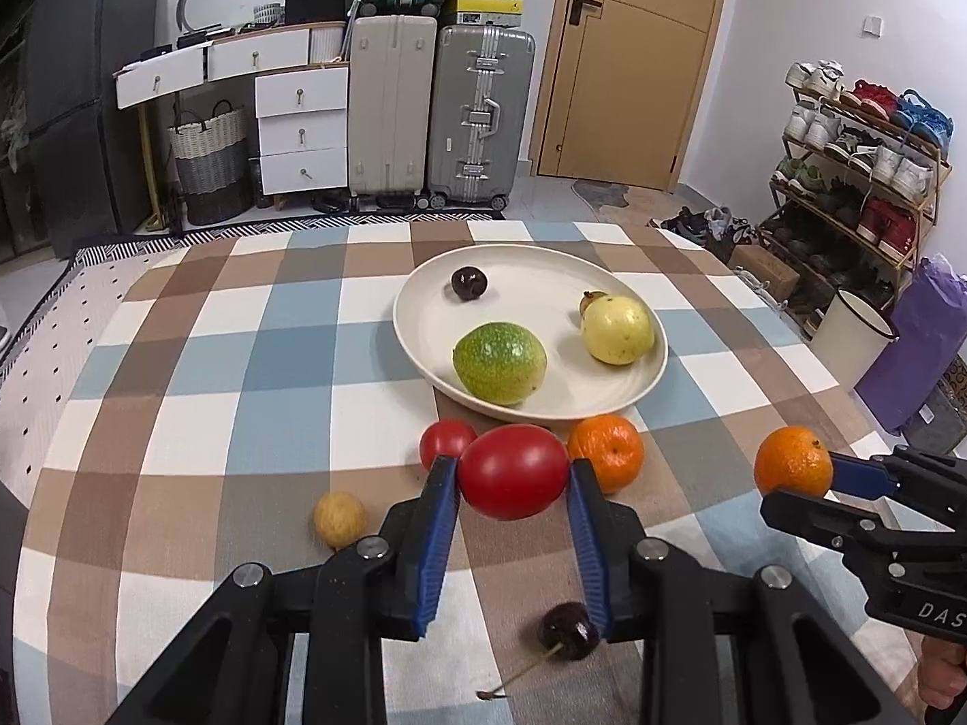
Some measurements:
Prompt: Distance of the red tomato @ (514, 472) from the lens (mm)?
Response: about 107 mm

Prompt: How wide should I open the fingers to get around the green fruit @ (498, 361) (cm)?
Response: about 4.8 cm

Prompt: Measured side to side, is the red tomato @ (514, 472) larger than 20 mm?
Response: yes

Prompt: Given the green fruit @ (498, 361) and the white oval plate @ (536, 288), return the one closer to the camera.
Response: the green fruit

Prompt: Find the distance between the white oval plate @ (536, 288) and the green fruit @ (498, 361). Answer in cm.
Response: about 14.7 cm

